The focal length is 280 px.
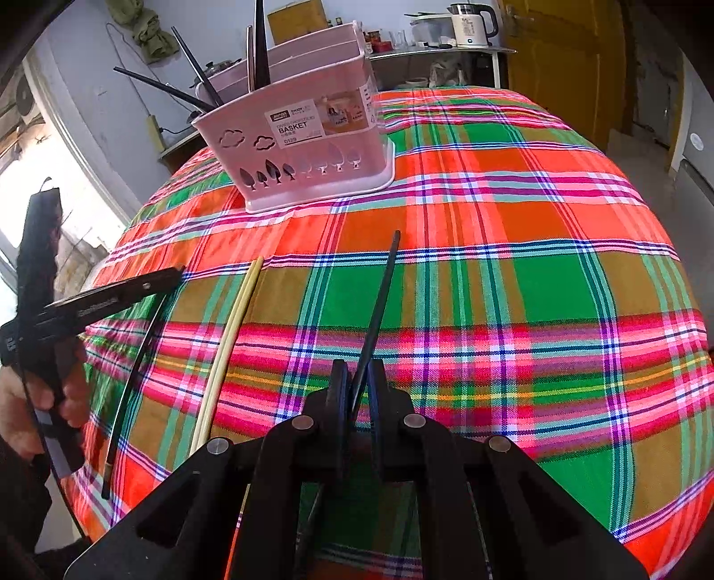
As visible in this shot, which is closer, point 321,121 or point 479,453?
point 479,453

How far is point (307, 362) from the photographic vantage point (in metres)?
0.14

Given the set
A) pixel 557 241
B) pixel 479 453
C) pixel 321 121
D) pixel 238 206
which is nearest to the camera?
pixel 479 453

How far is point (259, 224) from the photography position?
0.23 meters

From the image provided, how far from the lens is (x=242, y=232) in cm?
22.7

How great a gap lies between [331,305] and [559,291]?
0.421ft

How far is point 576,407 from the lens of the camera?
0.09m

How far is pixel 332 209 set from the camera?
20.6 centimetres

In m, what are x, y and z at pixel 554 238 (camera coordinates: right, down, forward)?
(0.122, -0.038, 0.134)

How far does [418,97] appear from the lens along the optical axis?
35.4 centimetres

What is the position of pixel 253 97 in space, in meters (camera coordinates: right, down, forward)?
(-0.072, -0.144, 0.146)

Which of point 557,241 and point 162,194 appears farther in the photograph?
point 162,194

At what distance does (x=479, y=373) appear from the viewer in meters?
0.11

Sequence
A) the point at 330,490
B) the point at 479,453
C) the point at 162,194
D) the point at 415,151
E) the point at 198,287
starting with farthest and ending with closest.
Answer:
1. the point at 162,194
2. the point at 415,151
3. the point at 198,287
4. the point at 330,490
5. the point at 479,453

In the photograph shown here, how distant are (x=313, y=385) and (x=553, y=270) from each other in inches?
5.68

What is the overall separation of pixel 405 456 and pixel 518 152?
9.97 inches

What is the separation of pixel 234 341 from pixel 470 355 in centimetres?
13.6

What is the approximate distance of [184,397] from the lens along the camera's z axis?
5.77 inches

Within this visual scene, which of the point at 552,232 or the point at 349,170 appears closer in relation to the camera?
the point at 552,232

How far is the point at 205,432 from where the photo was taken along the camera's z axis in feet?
0.42

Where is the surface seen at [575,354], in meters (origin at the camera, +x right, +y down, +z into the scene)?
(0.105, 0.026, 0.098)

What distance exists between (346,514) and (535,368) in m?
0.11
